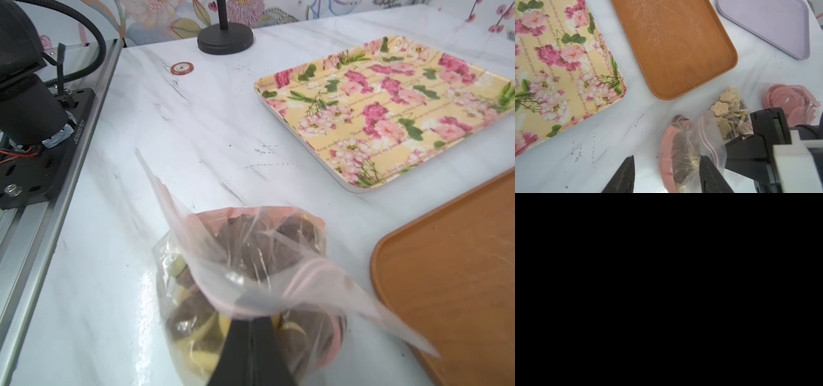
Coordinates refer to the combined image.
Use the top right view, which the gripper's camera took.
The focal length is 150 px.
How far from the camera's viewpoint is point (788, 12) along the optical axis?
428 mm

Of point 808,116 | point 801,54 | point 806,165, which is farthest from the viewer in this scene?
point 801,54

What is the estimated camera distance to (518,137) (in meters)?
0.200

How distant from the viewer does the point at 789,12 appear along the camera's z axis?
43.2cm

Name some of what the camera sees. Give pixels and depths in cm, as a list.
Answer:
- lilac plastic rectangular tray (761, 7): 39.7 cm
- orange-brown wood-look rectangular tray (664, 23): 29.7 cm
- yellow floral rectangular tray (530, 46): 21.9 cm

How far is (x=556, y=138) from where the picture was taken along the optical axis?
21.4cm

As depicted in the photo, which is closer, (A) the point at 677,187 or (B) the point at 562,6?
(A) the point at 677,187

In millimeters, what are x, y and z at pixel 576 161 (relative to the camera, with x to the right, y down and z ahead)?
(-133, 86, 217)

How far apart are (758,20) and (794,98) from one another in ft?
0.705

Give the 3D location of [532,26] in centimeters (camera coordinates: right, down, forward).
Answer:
(-22.0, -10.6, 22.4)

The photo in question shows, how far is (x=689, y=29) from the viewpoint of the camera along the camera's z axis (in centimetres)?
31.2

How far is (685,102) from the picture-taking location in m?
0.282

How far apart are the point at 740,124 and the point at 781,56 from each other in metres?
0.267

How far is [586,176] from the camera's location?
0.715ft

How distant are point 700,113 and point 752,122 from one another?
0.116 metres

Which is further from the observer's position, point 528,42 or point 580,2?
point 580,2

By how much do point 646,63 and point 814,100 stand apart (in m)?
0.355

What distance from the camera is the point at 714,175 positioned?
0.260ft
